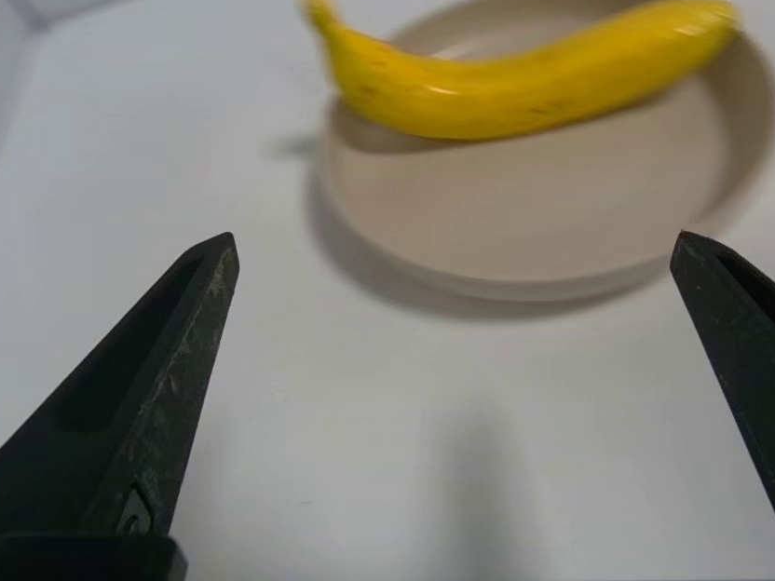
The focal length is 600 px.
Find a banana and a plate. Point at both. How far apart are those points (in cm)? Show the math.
Banana: at (517, 74), depth ≈ 28.6 cm
Plate: at (553, 213), depth ≈ 27.7 cm
Gap in the image plane ≈ 6.9 cm
Depth gap = 28.6 - 27.7 = 0.9 cm
Straight-line distance = √(gap in the image plane² + depth gap²) = √(6.9² + 0.9²) = 7.0 cm
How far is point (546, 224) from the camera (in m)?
0.28
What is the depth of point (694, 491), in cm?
19.9
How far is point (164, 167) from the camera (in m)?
0.38
